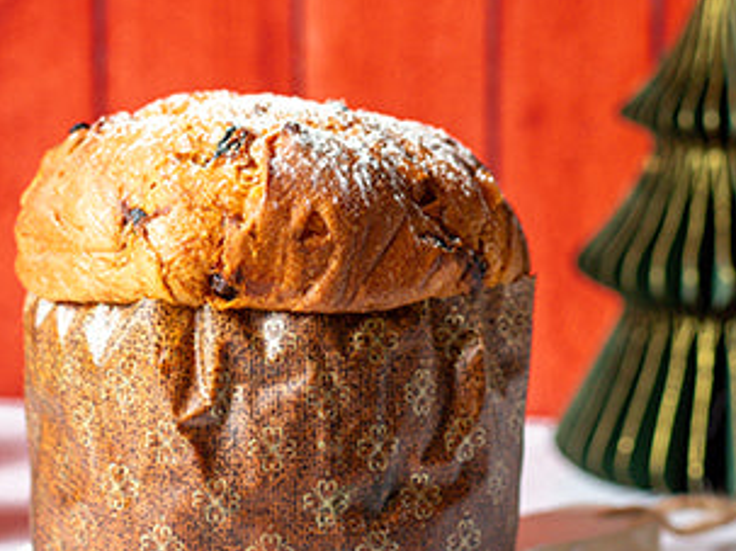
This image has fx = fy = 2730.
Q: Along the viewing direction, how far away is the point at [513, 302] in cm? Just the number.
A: 97.1
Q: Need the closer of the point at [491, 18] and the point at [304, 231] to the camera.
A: point at [304, 231]
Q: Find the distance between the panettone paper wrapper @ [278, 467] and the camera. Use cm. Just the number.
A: 91.9
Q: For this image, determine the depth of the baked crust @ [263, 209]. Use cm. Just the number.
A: 91.4
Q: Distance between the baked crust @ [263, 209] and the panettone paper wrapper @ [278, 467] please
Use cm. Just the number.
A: 8.7
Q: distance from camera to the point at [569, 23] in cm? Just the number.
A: 134.1
